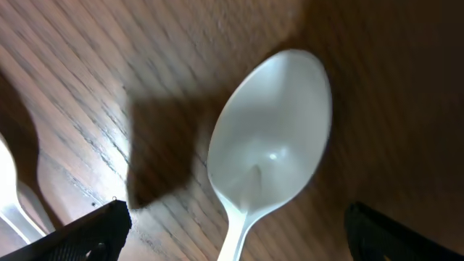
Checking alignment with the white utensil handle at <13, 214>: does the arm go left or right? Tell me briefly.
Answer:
Left, that's it.
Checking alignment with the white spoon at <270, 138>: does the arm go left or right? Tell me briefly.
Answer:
Right, that's it.
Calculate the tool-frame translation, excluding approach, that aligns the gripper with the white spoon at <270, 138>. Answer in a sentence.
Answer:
The gripper should go 1.4 cm to the right and 3.2 cm up.
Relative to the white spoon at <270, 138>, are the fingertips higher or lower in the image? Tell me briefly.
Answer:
The fingertips are lower in the image.
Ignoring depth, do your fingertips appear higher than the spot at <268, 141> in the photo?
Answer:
No.
